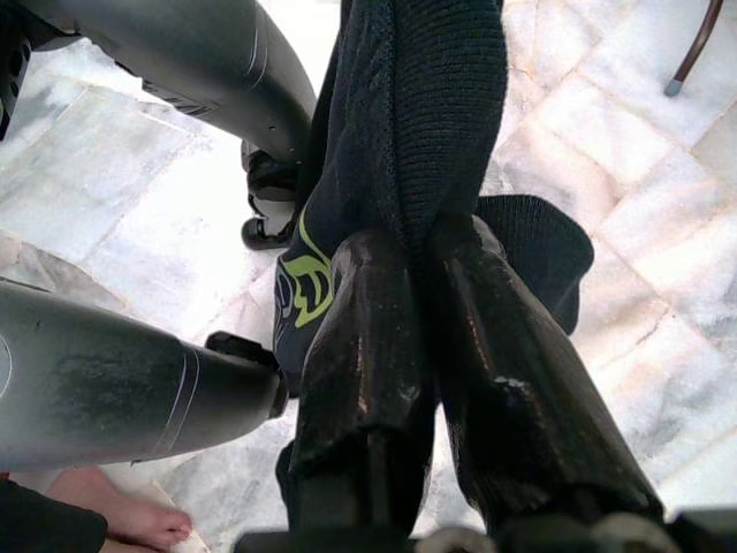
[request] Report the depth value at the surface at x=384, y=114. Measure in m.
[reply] Its depth is about 0.083 m.
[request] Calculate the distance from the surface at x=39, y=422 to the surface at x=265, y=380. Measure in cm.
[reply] Straight line: 21.5 cm.
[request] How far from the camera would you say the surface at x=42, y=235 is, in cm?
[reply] About 86.7 cm from the camera.
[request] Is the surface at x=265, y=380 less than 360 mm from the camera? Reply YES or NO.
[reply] NO
